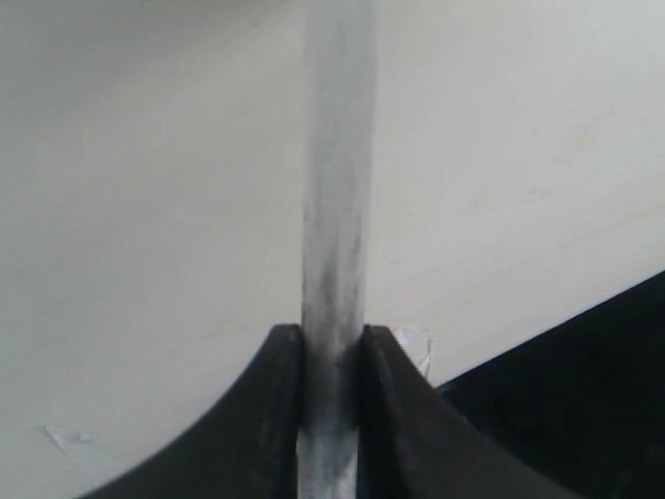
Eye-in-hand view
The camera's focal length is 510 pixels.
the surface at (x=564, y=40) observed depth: 23.5 cm
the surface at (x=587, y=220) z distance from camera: 25.1 cm
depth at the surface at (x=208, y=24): 22.6 cm
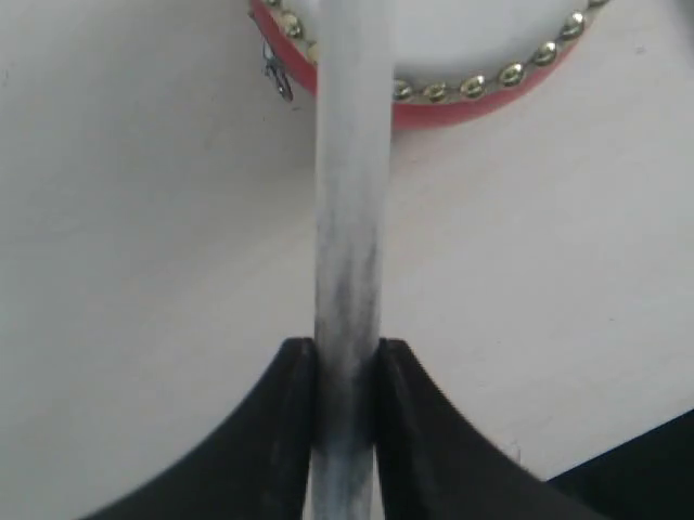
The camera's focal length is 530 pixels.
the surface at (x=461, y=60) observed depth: 16.6 cm
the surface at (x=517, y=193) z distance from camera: 27.7 cm
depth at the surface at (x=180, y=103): 27.8 cm
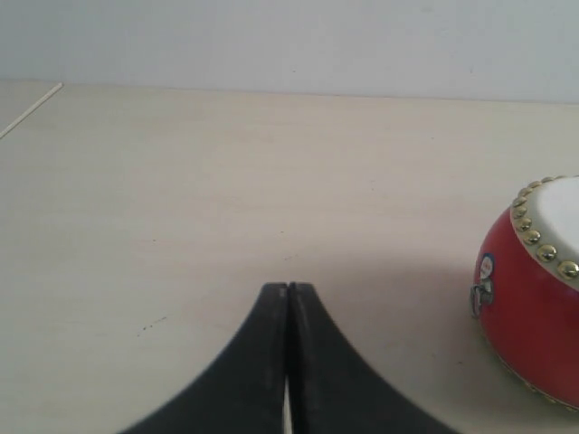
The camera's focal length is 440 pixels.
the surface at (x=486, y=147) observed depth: 54.0 cm
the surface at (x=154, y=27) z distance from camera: 62.6 cm
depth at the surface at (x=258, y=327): 9.1 cm
